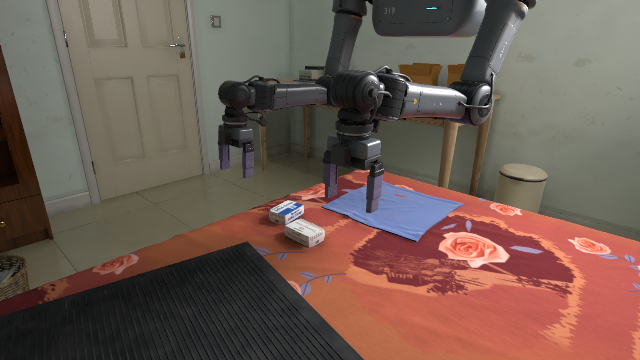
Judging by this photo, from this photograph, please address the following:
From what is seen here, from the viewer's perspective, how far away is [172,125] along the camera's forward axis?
275.6cm

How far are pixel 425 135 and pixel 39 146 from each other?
2514mm

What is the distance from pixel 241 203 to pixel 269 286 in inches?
71.40

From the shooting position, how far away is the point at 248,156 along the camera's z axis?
980mm

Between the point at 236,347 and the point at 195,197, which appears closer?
the point at 236,347

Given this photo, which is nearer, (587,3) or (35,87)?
(587,3)

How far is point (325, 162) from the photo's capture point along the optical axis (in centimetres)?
72.2

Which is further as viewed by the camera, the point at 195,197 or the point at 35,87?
the point at 195,197

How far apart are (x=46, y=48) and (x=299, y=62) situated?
190.5 centimetres

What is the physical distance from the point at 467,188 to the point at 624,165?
866 millimetres

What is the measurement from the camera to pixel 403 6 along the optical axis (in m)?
1.009

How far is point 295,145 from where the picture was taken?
3658 millimetres

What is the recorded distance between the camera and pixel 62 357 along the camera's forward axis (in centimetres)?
58.3

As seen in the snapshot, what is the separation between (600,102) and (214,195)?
2.432 meters

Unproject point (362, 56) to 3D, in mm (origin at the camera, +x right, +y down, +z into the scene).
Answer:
(337, -979, 2877)

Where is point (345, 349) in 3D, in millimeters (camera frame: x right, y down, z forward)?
(43, 283, 606)

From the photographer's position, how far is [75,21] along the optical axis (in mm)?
2156

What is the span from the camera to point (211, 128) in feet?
9.847

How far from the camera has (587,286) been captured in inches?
30.82

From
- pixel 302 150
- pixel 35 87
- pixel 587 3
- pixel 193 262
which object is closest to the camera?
pixel 193 262

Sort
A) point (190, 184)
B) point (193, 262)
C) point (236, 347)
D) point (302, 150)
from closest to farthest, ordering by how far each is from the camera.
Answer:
point (236, 347)
point (193, 262)
point (190, 184)
point (302, 150)

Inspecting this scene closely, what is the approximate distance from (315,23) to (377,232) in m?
2.599

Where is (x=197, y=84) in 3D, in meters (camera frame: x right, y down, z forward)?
(-0.946, -0.737, 2.802)
